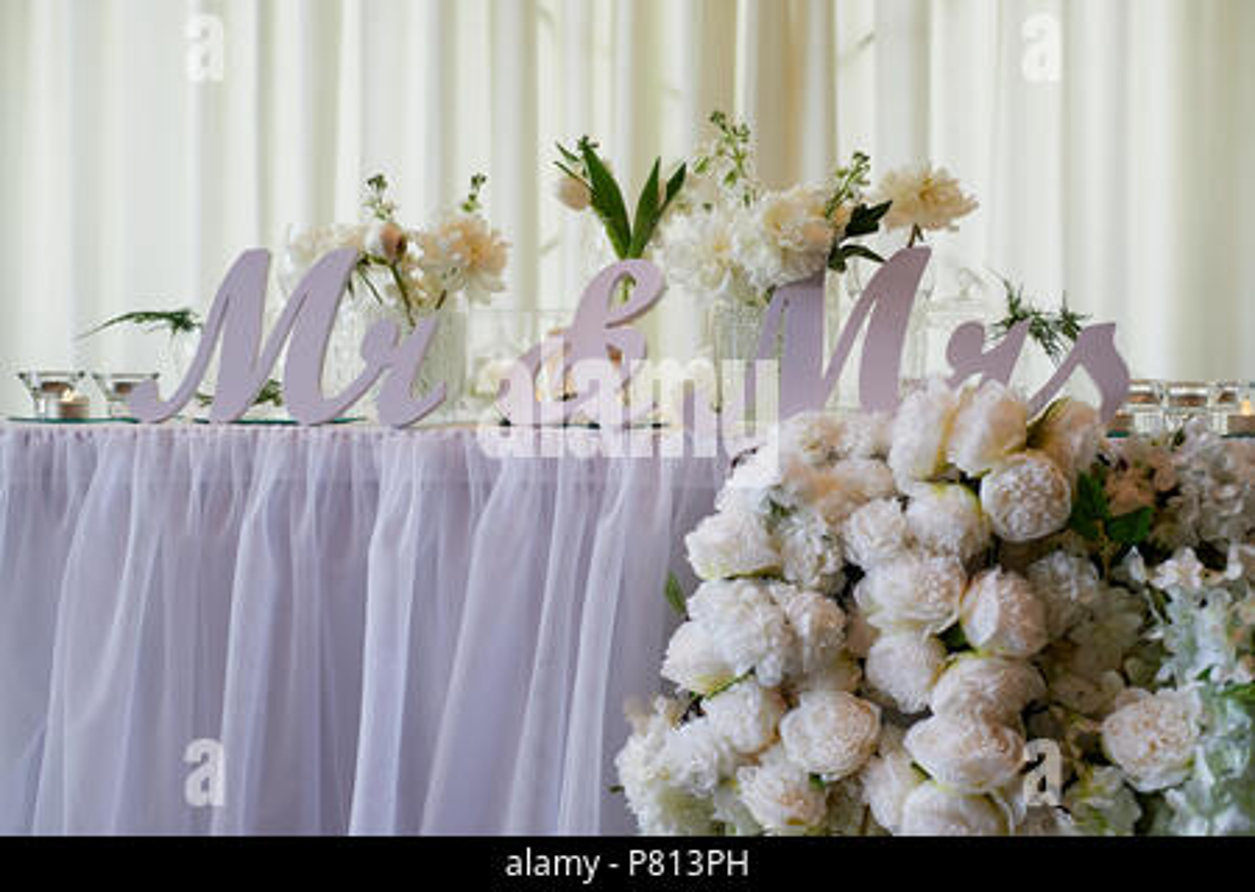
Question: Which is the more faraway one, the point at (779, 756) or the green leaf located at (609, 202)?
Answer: The green leaf located at (609, 202)

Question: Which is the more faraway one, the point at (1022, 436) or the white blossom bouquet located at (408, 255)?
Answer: The white blossom bouquet located at (408, 255)

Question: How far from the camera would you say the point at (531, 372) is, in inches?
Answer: Roughly 67.5 inches

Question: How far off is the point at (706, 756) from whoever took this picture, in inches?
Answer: Roughly 58.6 inches

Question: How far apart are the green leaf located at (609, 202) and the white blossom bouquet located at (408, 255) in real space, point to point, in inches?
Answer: Roughly 8.4 inches

